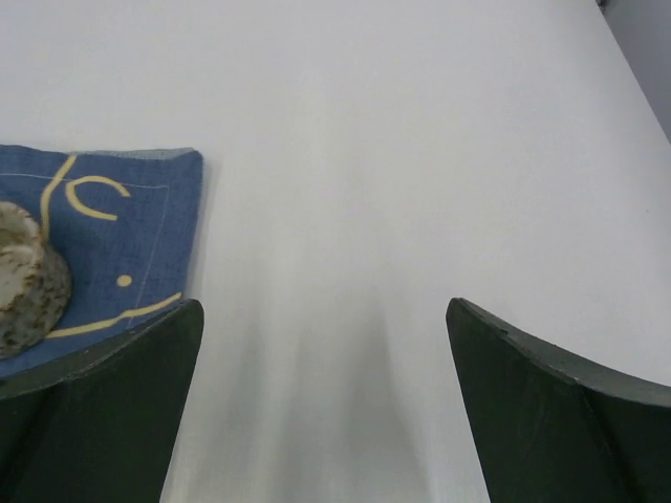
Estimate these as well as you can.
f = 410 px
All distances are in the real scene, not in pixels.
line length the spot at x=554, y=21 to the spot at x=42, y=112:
43 cm
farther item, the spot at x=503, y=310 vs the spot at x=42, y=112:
the spot at x=42, y=112
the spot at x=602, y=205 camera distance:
28 cm
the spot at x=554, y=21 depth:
38 cm
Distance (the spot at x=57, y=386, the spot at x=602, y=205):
31 cm
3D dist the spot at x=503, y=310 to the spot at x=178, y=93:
25 cm
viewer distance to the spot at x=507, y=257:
25 cm
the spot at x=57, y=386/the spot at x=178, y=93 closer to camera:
the spot at x=57, y=386
